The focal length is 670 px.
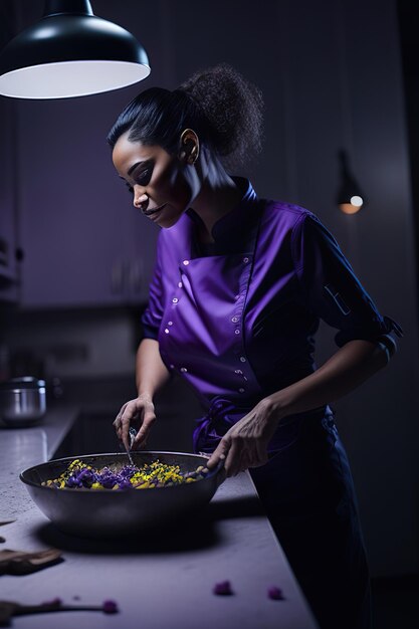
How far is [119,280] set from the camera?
9.59 feet

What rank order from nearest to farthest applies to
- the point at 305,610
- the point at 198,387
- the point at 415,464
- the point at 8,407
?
the point at 305,610 < the point at 198,387 < the point at 8,407 < the point at 415,464

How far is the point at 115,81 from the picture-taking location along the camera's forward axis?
5.01 ft

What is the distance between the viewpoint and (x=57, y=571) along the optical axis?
769 millimetres

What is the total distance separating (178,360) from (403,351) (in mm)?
1738

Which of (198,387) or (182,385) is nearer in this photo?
(198,387)

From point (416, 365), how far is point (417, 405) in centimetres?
17

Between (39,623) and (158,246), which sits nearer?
(39,623)

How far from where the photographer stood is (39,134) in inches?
115

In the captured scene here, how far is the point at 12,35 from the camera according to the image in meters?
2.71

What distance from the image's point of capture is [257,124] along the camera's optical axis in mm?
1426

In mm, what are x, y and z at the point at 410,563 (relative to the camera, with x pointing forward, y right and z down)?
(2799, 838, 1037)

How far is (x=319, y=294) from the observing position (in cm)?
124

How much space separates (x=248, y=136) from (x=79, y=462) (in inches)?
29.8

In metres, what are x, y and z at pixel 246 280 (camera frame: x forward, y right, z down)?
(1.30, 0.07, -0.07)

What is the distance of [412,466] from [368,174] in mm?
1280

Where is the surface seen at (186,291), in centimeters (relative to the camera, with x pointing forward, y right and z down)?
(140, -5, -5)

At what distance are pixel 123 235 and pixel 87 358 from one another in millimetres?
711

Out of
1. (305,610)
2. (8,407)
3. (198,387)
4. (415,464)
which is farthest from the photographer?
(415,464)

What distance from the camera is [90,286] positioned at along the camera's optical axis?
2.94 meters

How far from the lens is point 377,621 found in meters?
2.44

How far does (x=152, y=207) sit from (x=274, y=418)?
47cm

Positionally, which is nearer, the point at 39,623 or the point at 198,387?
the point at 39,623
